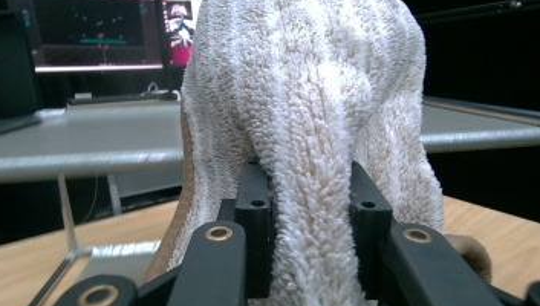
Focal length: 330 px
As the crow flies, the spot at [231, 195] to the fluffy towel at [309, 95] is 0.05 m.
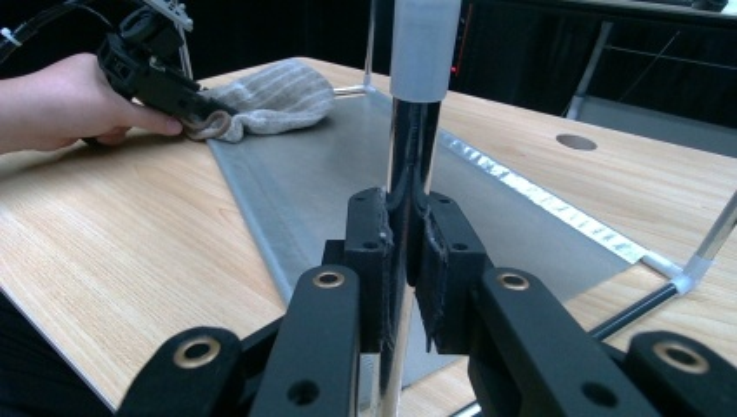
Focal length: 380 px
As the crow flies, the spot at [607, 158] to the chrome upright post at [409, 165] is 0.46 m.
